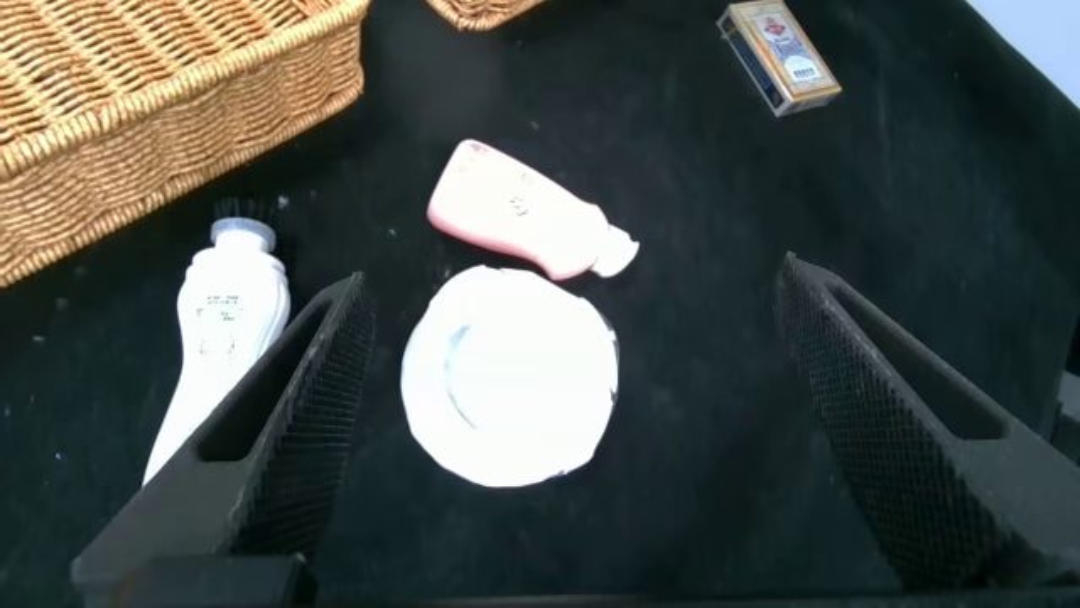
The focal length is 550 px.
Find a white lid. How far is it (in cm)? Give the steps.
Position in the image: (620, 247)
Endpoints: (606, 276), (626, 233)
Size in the image = sqrt((626 - 606)^2 + (276 - 233)^2) = 47 px
Real size ≈ 2.7 cm
Distance from the camera = focal length * real size / size in the image = 550 * 2.7 / 47 = 31.6 cm
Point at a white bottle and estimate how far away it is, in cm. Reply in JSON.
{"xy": [233, 293], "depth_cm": 22.0}
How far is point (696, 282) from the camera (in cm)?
33.9
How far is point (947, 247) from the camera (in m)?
0.43
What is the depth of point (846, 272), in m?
0.38
